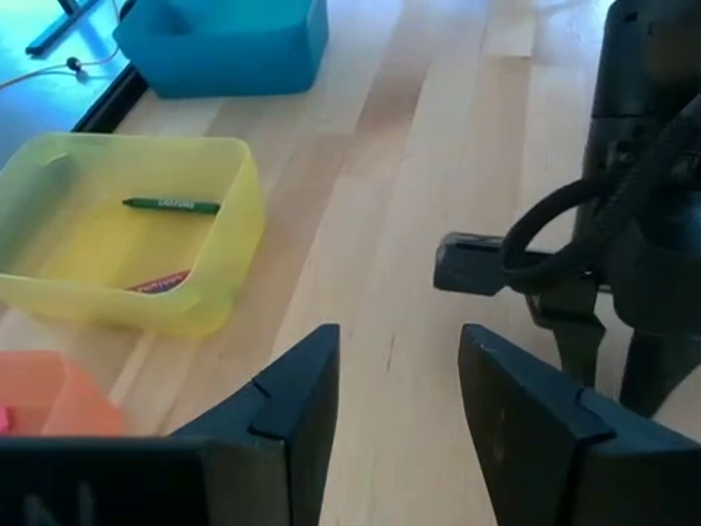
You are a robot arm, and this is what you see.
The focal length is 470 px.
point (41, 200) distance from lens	38 centimeters.
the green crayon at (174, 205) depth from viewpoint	38 centimeters.
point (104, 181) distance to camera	39 centimeters.
